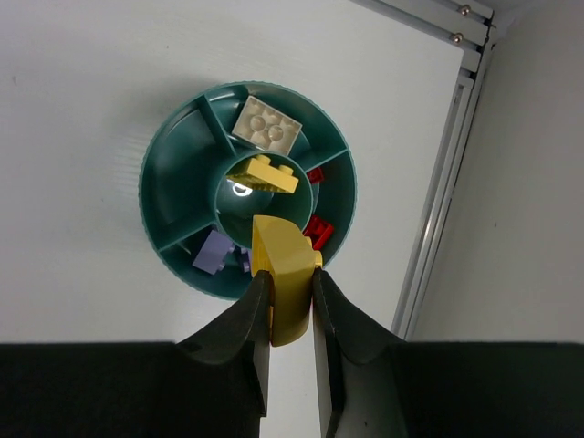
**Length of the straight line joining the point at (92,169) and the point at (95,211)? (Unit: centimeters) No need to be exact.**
3 centimeters

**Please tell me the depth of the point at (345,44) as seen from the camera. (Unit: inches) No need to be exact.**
13 inches

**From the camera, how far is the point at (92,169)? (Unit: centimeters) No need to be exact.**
29 centimeters

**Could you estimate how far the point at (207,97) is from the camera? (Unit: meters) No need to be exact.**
0.24 meters

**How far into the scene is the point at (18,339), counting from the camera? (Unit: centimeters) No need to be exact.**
30 centimeters

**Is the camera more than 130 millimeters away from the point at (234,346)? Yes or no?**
No

